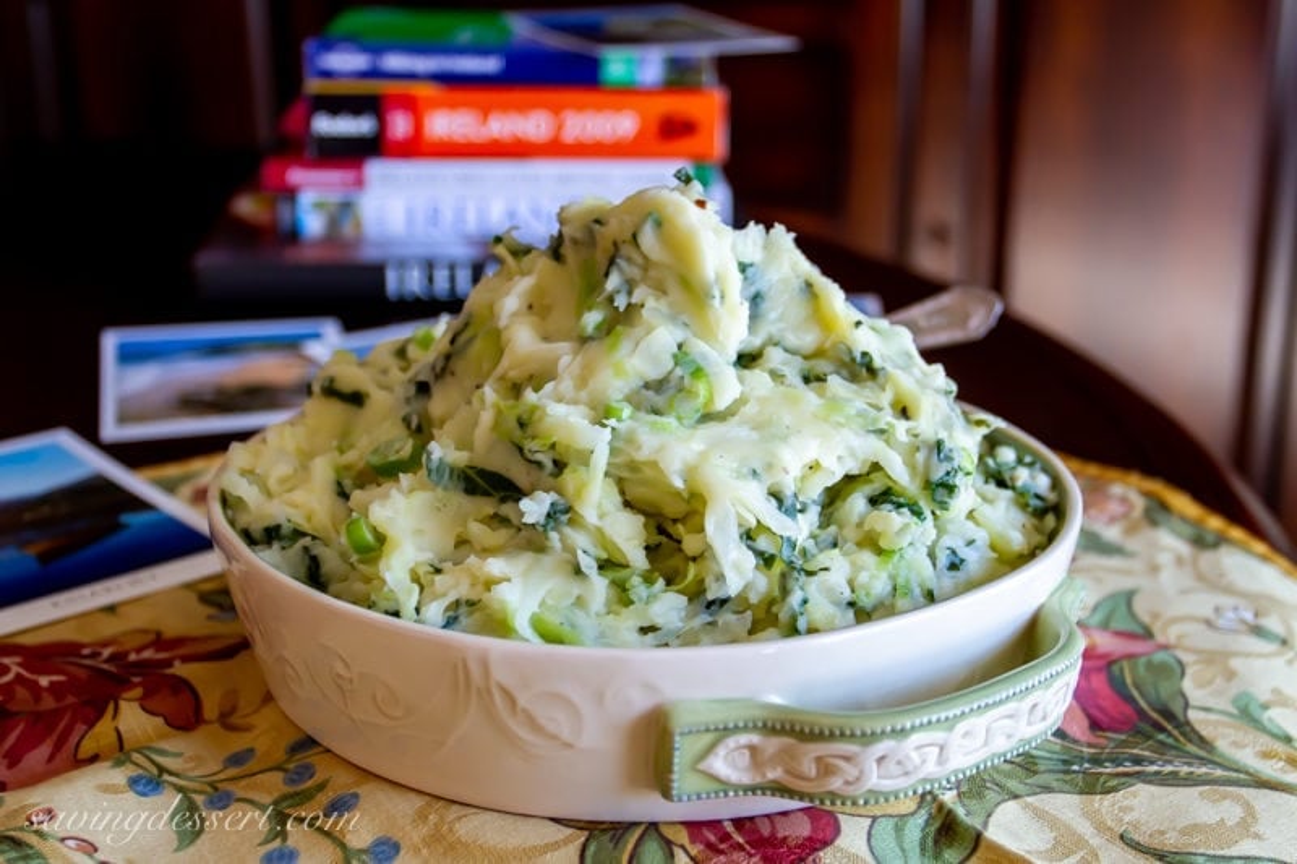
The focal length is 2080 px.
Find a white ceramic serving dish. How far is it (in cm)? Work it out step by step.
Location: (675, 699)
Edge pixels: (279, 699), (1070, 692)
Span in pixels = sqrt((1070 - 279)^2 + (699 - 692)^2) = 791 px
True span: about 21.3 cm
Depth = focal length * true span / span in pixels = 2080 * 21.3 / 791 = 56.0 cm
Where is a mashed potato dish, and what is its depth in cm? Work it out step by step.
Location: (642, 448)
Edge pixels: (227, 461), (1025, 454)
Span in pixels = sqrt((1025 - 227)^2 + (461 - 454)^2) = 798 px
True span: about 22.7 cm
Depth = focal length * true span / span in pixels = 2080 * 22.7 / 798 = 59.2 cm
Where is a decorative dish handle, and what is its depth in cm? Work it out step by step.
Location: (873, 735)
Edge pixels: (659, 780), (1074, 686)
Span in pixels = sqrt((1074 - 659)^2 + (780 - 686)^2) = 426 px
True span: about 11.3 cm
Depth = focal length * true span / span in pixels = 2080 * 11.3 / 426 = 55.2 cm
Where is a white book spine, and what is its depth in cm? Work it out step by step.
Location: (482, 198)
Edge pixels: (300, 211), (722, 175)
Span in pixels = sqrt((722 - 300)^2 + (211 - 175)^2) = 424 px
True span: about 22.5 cm
Depth = focal length * true span / span in pixels = 2080 * 22.5 / 424 = 110.4 cm
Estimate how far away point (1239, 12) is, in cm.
129.8
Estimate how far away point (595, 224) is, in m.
0.61
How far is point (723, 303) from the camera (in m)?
0.59
